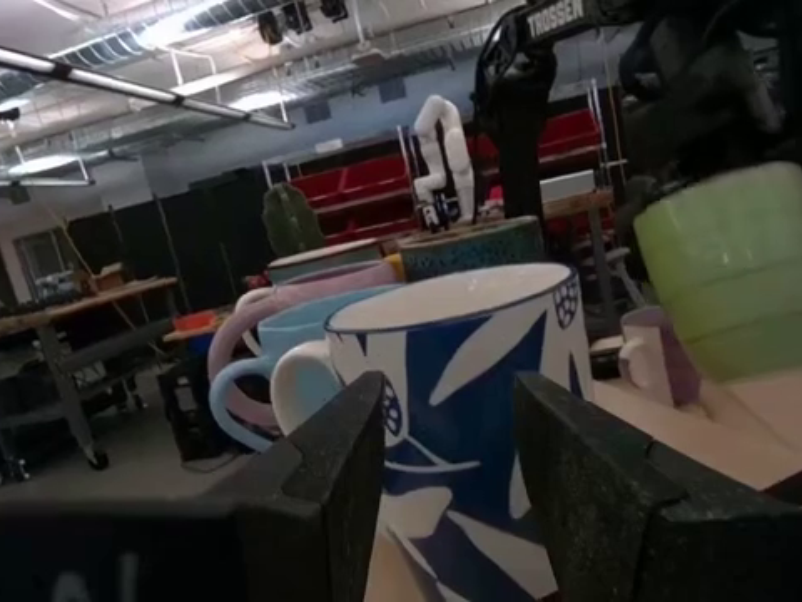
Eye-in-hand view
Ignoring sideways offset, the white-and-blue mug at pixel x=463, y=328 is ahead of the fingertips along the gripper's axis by 3.5 centimetres.
